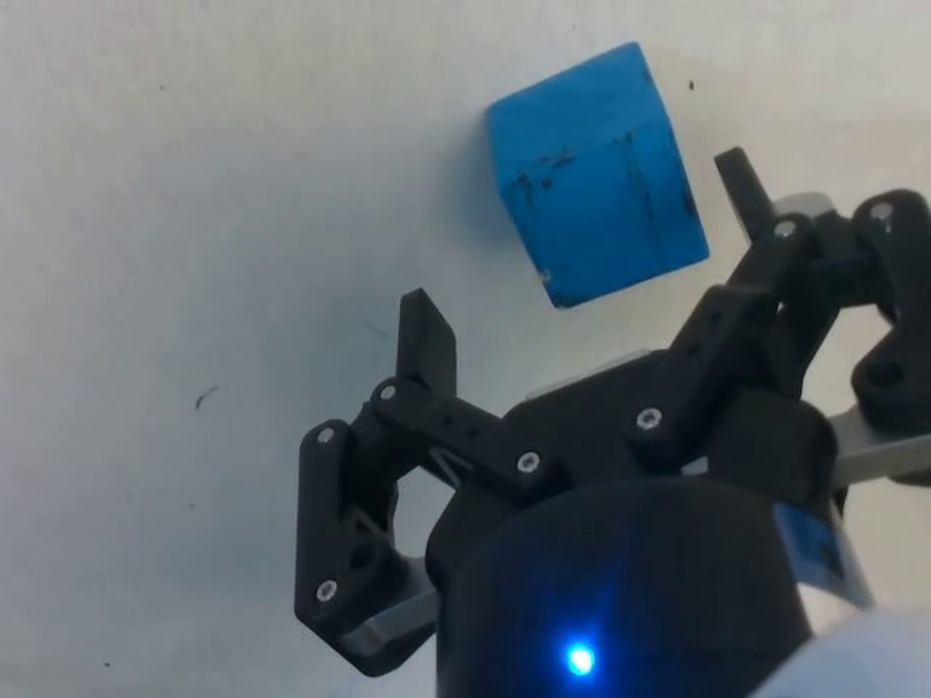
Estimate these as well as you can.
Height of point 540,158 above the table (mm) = 47
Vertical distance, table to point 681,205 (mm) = 53
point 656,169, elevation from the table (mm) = 53
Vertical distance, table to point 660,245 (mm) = 53
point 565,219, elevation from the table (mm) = 52
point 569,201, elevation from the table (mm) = 52
